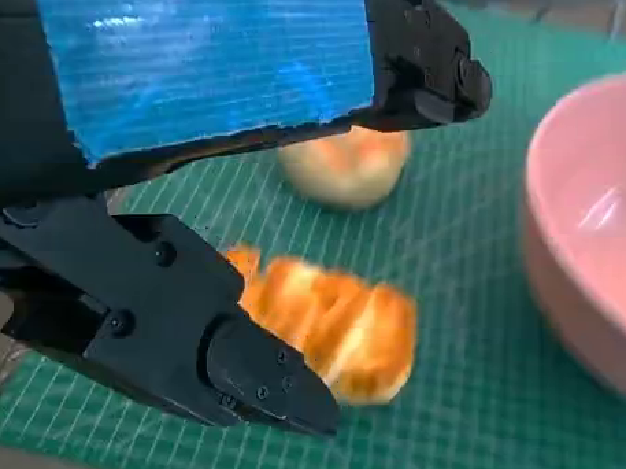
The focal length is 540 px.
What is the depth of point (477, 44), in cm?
45.1
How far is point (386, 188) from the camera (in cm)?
32.2
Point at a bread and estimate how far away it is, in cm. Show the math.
Pixel: (348, 172)
Opposite edges: (294, 186), (409, 153)
Span in pixels = sqrt((409 - 294)^2 + (186 - 153)^2) = 120 px
Actual span ≈ 7.1 cm
Distance = focal length * actual span / span in pixels = 540 * 7.1 / 120 = 31.9 cm
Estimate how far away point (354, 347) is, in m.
0.239
